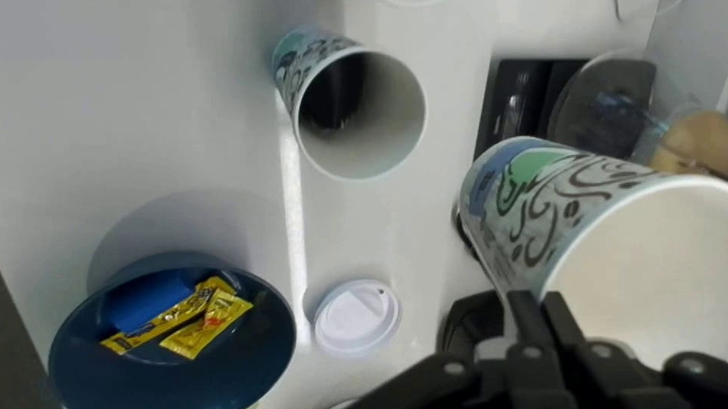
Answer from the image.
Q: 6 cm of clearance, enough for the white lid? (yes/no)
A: No
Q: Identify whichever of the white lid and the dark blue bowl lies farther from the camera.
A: The white lid
